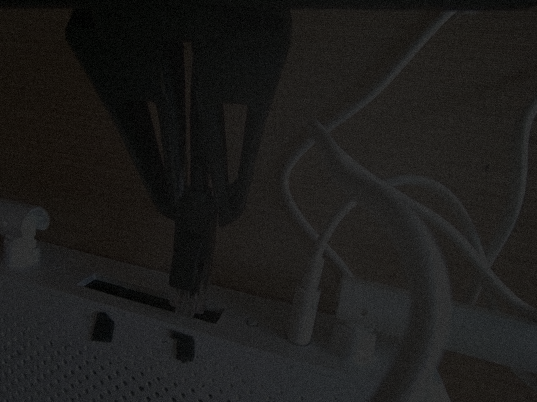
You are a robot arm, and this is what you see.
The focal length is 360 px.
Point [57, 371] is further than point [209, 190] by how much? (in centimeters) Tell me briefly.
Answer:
Approximately 2.1 centimetres.
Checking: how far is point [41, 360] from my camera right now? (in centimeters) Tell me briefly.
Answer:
Close to 13.4 centimetres.
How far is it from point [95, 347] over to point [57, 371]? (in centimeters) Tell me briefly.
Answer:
Roughly 2.3 centimetres.
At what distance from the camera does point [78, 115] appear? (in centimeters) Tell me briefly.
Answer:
About 15.0 centimetres.
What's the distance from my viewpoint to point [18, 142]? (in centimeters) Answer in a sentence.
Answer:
I'd say 15.8 centimetres.
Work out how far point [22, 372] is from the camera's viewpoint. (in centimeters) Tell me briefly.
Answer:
Maybe 13.6 centimetres.
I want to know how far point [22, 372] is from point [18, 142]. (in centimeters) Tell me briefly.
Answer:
Estimated: 10.1 centimetres.
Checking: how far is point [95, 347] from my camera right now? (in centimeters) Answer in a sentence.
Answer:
It's about 12.8 centimetres away.
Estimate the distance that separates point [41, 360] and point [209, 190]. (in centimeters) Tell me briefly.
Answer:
Estimated: 9.9 centimetres.
